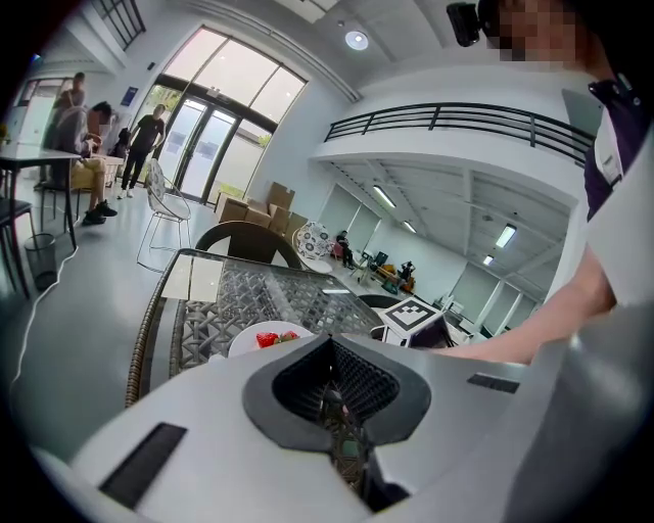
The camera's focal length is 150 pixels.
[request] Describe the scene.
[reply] A wide-angle view shows a bright, high-ceilinged room with tall glass doors, a curved balcony with a black railing, and several people around. In front is a woven table with a glass top, holding a white plate of red fruit. A person on the right reaches toward an object with a black-and-white square pattern on it.
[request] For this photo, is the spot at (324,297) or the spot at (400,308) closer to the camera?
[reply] the spot at (400,308)
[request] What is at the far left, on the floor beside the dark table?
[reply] It is a dark waste bin.
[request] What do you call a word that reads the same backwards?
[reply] It is called a palindrome.
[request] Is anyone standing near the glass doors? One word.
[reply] Yes
